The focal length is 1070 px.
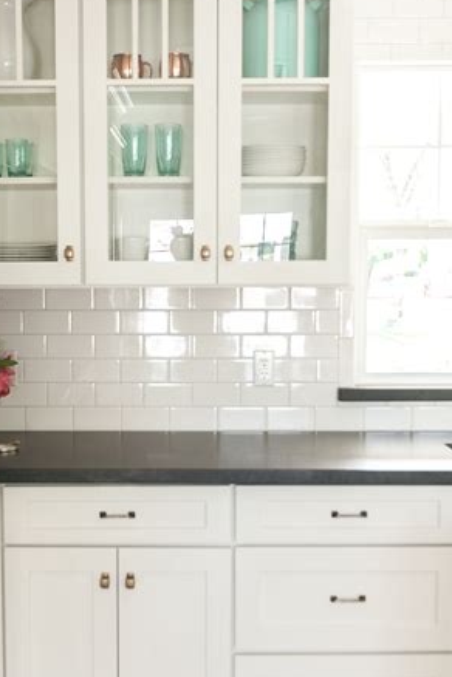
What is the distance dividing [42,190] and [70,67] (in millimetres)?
371

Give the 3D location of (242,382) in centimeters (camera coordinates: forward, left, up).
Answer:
(356, -5, -15)

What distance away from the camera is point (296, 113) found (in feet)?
10.7

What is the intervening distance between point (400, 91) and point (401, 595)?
1.70 metres

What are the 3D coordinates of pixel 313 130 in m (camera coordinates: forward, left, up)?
(3.25, -0.26, 0.62)

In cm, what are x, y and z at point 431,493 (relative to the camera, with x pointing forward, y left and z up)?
(296, -56, -43)

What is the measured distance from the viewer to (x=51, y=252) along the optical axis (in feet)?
10.5

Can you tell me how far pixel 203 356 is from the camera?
11.7 ft

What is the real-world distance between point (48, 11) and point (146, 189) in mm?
594

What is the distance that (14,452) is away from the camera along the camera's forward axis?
10.3ft

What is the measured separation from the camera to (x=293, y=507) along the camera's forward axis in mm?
2950

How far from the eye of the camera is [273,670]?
9.74 feet

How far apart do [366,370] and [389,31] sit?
3.69 ft

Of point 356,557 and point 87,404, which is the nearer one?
point 356,557

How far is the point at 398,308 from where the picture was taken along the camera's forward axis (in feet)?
12.2

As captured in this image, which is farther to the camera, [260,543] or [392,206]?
[392,206]

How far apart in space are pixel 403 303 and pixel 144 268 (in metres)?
0.99

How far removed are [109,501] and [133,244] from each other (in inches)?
31.1

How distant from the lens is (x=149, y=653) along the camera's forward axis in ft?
9.67

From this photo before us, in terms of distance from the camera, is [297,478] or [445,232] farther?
[445,232]

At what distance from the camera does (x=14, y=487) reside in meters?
2.92
